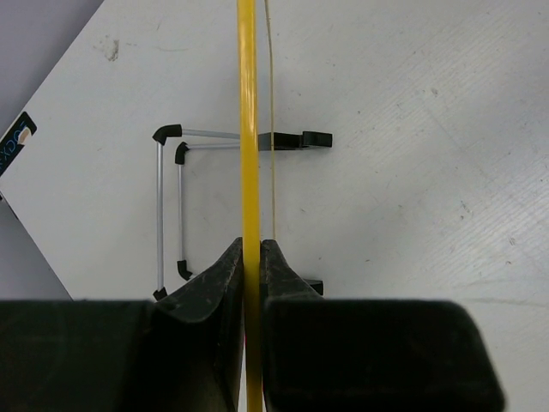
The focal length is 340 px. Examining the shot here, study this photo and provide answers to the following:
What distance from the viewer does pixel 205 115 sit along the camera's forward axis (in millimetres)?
378

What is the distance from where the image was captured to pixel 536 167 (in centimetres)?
28.9

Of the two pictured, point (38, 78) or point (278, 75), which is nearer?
point (278, 75)

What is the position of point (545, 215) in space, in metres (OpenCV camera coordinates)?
(0.241, 0.006, 0.289)

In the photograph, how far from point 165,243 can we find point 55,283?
24.0cm

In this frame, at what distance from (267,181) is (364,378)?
0.328 m

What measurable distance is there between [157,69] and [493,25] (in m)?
0.342

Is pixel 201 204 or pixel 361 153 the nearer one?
pixel 361 153

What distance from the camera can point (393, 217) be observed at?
32.6 centimetres

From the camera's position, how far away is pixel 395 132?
1.052ft

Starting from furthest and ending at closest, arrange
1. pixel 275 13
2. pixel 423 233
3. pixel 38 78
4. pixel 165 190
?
pixel 38 78
pixel 165 190
pixel 275 13
pixel 423 233

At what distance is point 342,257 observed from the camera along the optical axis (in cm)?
34.3

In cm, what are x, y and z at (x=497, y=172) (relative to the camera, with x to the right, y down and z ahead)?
(20.5, -3.2, 29.8)

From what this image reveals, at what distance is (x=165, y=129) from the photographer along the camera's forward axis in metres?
0.278

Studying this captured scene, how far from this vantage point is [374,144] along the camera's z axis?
327 millimetres

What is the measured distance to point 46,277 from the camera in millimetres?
505

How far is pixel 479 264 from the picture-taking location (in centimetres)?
30.6

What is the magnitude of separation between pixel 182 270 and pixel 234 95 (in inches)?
8.14

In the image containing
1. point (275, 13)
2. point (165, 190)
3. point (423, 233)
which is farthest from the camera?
point (165, 190)

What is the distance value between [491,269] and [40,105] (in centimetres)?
56.4

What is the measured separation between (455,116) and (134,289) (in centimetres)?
40.4

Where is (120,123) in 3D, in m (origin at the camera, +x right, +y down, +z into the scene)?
(-0.182, -0.106, 0.412)

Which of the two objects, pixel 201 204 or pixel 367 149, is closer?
pixel 367 149
